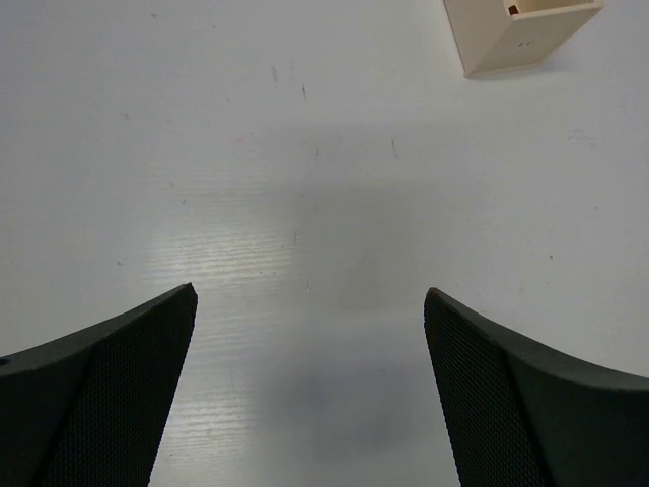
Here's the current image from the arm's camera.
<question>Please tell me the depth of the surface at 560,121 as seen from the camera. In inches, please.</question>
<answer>13.8 inches</answer>
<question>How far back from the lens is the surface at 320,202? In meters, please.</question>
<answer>0.317 meters</answer>
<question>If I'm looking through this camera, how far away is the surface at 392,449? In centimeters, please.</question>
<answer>29.5 centimeters</answer>
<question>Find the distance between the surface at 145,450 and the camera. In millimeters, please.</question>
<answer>109 millimeters</answer>
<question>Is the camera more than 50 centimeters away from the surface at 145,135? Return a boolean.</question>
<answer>False</answer>
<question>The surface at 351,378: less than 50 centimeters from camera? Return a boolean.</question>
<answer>True</answer>
